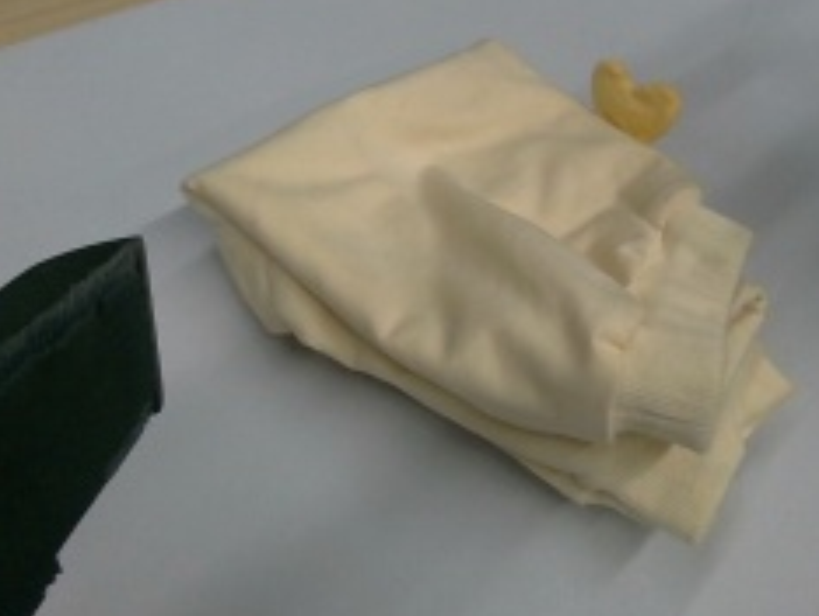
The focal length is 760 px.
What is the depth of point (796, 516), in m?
0.265
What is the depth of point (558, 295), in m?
0.226
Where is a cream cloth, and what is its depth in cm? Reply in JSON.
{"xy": [470, 243], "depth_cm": 26.4}
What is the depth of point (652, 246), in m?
0.264
